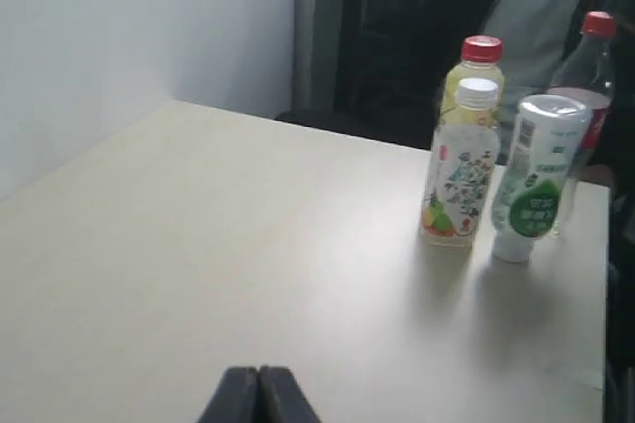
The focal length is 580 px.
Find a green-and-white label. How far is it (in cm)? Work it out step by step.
Position in the image: (532, 179)
Edges: (518, 232), (549, 130)
Size in pixels = sqrt((549 - 518)^2 + (232 - 130)^2) = 107 px
Real size: about 11.1 cm
Distance from the camera = focal length * real size / size in pixels = 580 * 11.1 / 107 = 60.2 cm
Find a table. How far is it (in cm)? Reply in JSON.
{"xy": [178, 295], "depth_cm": 60.7}
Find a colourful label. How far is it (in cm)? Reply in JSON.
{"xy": [458, 165], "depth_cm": 59.8}
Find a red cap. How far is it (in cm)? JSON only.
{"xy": [599, 24], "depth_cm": 54.5}
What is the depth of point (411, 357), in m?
0.529
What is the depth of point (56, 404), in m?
0.492
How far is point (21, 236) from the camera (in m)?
0.704
